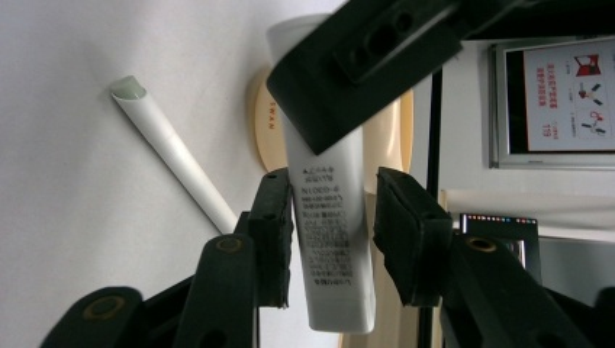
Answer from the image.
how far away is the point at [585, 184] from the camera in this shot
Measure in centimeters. Roughly 122.2 cm from the viewpoint.
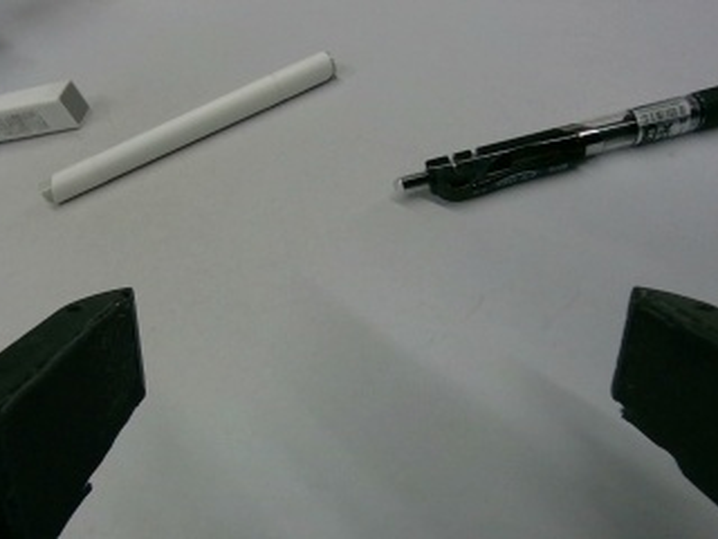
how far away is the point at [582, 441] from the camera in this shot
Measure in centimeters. Roughly 11.4 cm from the viewpoint.
